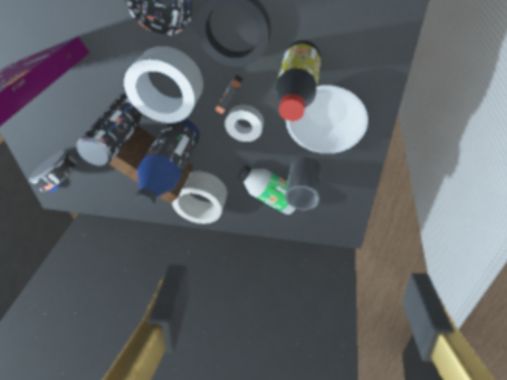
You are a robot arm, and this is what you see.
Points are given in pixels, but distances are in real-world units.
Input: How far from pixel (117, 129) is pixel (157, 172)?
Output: 94 mm
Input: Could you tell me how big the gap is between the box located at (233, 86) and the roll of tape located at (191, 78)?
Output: 33 mm
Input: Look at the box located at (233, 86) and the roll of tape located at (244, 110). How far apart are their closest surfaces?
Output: 14 mm
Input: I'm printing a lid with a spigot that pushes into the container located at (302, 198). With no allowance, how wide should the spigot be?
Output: 51 mm
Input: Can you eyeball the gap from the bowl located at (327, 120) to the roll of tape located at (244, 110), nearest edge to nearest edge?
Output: 54 mm
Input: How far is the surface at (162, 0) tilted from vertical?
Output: 90°
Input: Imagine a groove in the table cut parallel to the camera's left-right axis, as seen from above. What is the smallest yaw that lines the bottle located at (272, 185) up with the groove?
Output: 31°
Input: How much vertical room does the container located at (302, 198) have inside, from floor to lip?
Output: 72 mm
